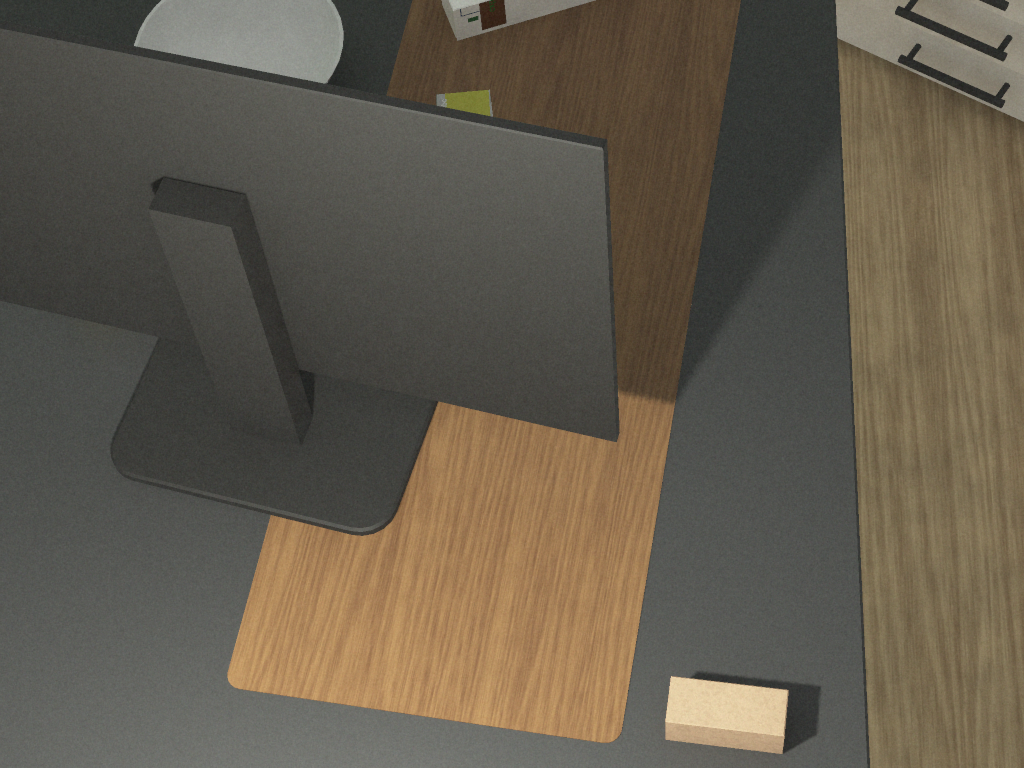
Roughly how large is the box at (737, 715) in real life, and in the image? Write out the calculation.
Real span: about 7.6 cm
Endpoints: (667, 708), (785, 721)
Span in the image = sqrt((785 - 667)^2 + (721 - 708)^2) = 119 px
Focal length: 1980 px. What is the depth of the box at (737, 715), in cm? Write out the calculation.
Depth = focal length * real span / span in the image = 1980 * 7.6 / 119 = 126.5 cm
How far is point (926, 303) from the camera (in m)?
2.361
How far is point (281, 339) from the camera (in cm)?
134.0
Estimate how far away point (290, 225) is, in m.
1.234
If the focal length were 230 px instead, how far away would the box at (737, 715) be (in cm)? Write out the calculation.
Depth = focal length * real span / span in the image = 230 * 7.6 / 119 = 14.7 cm
